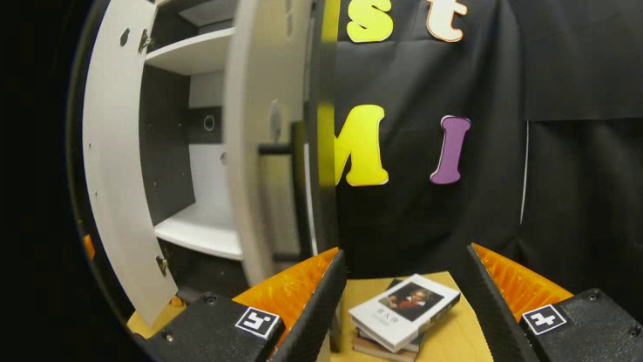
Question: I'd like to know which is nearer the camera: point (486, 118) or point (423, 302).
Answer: point (423, 302)

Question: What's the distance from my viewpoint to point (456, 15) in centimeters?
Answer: 76.1 centimeters

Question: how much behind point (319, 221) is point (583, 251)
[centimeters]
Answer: 8.3 centimeters

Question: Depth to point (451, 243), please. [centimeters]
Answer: 98.8 centimeters

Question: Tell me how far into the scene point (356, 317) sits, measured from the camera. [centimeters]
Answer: 50.6 centimeters

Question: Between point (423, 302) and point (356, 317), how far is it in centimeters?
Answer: 16.6 centimeters

